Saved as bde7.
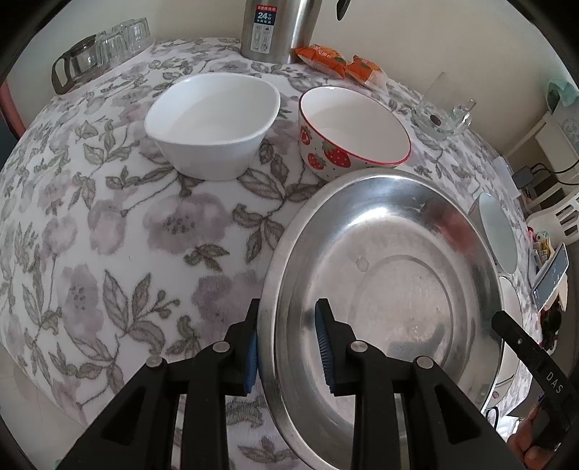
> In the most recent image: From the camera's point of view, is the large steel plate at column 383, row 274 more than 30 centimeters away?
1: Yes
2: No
2
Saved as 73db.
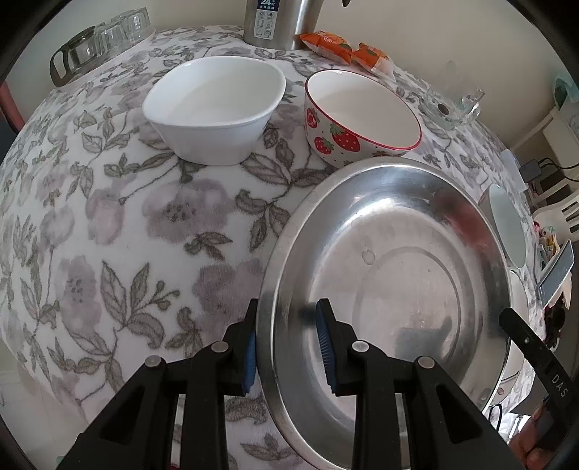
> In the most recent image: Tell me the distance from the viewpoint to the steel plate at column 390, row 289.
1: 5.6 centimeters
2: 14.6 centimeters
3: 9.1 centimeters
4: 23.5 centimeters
2
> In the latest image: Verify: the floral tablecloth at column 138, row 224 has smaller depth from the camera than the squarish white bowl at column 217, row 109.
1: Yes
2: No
1
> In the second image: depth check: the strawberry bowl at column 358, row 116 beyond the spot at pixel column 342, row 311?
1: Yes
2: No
1
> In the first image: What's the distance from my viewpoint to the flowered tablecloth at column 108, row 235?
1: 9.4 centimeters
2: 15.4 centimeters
2
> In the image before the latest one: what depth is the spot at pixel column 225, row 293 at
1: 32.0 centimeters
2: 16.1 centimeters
2
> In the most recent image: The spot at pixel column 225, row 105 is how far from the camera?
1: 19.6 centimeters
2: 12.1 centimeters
1
